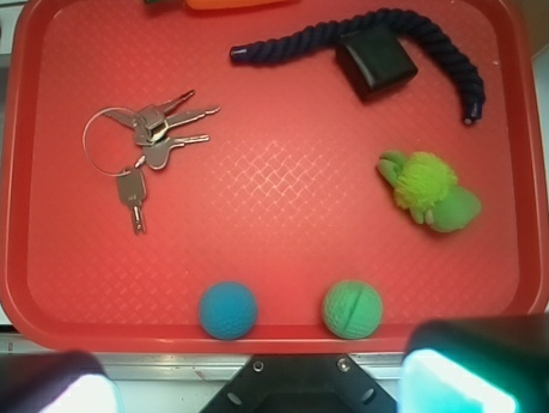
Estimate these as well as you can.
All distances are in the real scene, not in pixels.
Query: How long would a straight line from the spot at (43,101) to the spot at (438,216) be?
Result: 31.3 centimetres
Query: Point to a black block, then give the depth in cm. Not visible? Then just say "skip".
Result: (374,62), 29.7 centimetres
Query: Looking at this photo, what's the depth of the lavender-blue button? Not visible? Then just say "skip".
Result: skip
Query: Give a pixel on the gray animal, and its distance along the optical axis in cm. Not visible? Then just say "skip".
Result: skip
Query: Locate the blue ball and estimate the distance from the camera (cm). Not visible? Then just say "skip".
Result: (227,310), 25.7 centimetres
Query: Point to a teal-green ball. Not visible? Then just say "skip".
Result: (353,310)
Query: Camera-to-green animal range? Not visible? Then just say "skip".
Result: 27.5 centimetres
